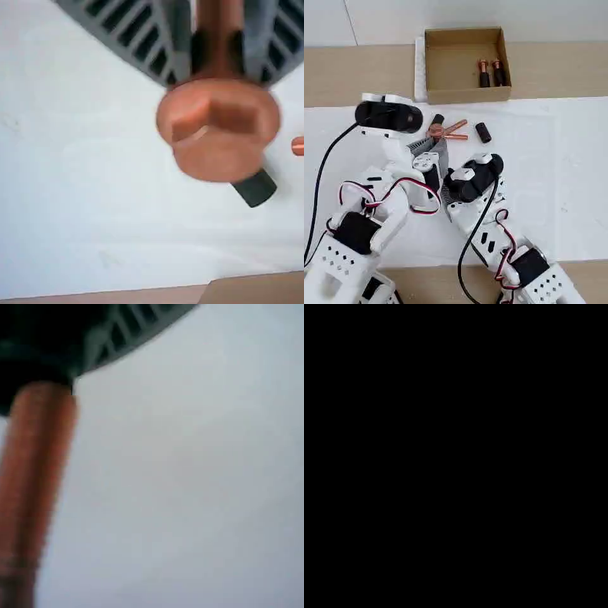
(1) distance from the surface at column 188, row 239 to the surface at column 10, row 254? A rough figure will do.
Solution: ~0.17 meters
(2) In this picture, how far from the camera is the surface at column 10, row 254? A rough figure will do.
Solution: ~0.25 meters
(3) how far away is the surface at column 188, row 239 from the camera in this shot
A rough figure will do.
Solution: ~0.31 meters
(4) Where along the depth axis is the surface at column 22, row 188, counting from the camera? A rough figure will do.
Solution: ~0.27 meters
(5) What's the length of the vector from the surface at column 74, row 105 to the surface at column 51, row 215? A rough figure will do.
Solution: ~0.11 meters
